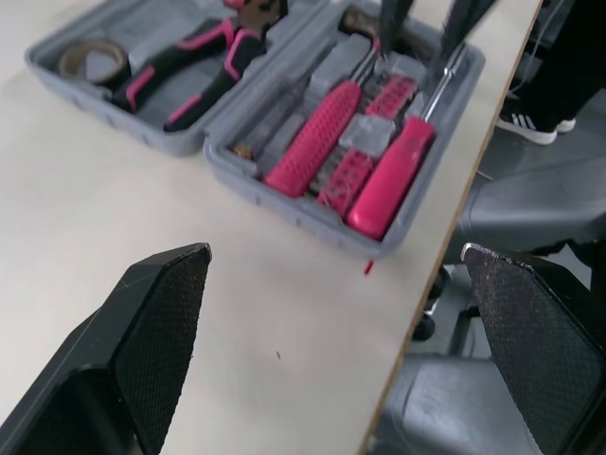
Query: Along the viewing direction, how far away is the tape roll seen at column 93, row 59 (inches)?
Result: 9.3 in
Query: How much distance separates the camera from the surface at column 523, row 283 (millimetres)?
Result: 78 mm
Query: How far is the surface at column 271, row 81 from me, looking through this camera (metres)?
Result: 0.234 m
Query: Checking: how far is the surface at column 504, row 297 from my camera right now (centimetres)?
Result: 8.4 cm
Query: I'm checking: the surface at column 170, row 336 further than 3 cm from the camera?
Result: yes
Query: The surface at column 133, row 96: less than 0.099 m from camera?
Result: no
